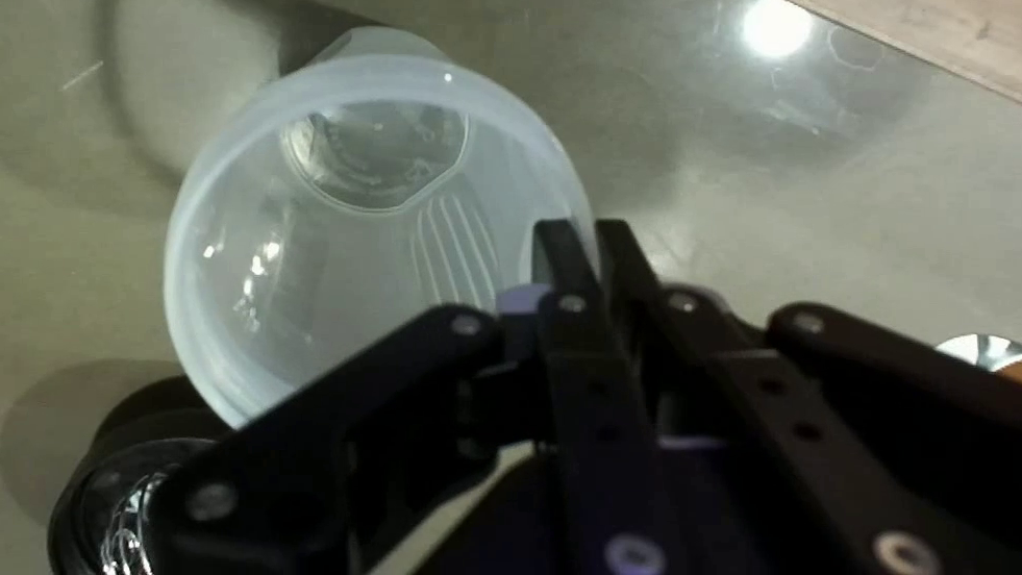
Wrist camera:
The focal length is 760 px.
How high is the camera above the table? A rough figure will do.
Roughly 28 cm
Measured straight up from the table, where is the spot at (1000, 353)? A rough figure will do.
Roughly 0 cm
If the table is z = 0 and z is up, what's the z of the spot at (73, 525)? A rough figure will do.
Roughly 5 cm
